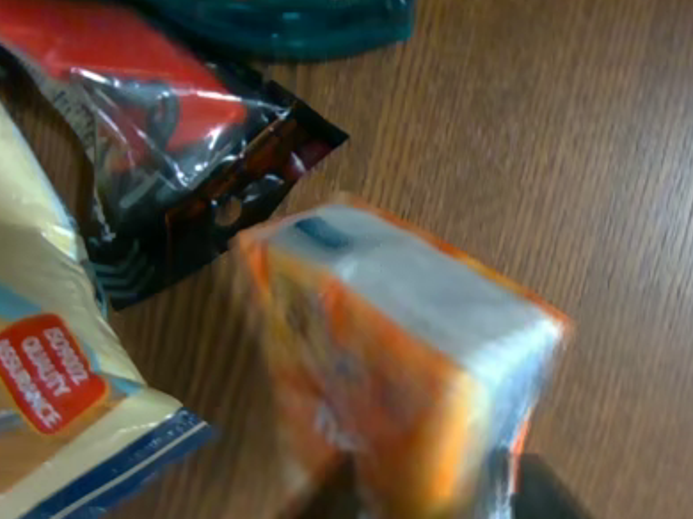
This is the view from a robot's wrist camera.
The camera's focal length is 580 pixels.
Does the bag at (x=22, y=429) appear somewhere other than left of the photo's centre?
No.
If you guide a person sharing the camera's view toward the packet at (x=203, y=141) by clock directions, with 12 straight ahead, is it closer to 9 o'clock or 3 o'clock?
9 o'clock.
